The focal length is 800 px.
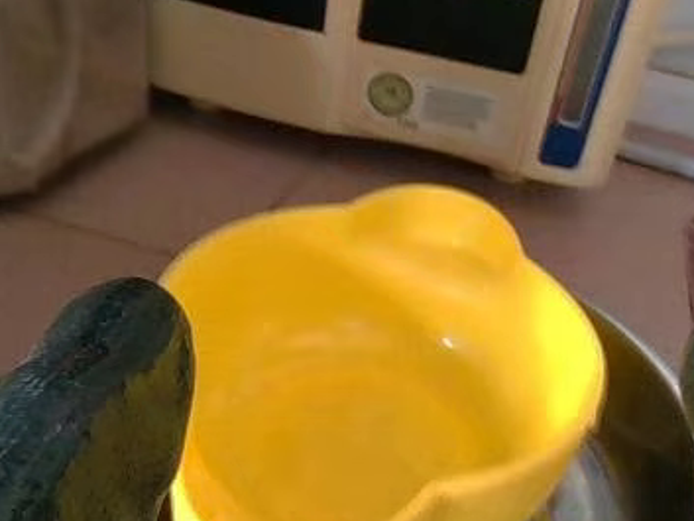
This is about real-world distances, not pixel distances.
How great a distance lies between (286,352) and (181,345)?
0.468ft

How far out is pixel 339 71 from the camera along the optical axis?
345mm

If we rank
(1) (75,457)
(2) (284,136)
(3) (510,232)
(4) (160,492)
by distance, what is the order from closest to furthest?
(1) (75,457)
(4) (160,492)
(3) (510,232)
(2) (284,136)

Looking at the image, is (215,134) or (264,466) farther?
(215,134)

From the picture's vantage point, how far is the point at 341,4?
0.331 metres

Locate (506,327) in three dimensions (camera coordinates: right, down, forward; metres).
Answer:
(0.046, 0.019, 0.224)

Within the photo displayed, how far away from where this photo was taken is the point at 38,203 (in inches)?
12.59

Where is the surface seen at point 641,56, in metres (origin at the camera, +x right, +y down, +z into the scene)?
(0.122, -0.084, 0.321)

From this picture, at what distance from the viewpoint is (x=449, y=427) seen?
0.226m

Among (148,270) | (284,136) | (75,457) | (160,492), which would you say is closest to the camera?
(75,457)

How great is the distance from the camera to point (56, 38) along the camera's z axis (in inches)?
11.54

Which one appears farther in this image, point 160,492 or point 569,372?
point 569,372

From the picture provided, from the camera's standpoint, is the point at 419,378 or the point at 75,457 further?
the point at 419,378

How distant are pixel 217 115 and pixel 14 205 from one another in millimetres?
118

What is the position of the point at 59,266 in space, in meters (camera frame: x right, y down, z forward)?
(-0.102, 0.002, 0.289)

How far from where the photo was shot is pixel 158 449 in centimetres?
8.8

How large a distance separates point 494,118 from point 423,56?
4.0 cm

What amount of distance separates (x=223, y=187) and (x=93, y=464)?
0.284m

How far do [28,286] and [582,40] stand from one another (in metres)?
0.230

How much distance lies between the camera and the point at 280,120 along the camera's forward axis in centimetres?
36.7

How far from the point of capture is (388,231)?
245 millimetres

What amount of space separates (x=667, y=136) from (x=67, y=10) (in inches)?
13.69

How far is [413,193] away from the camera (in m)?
0.250
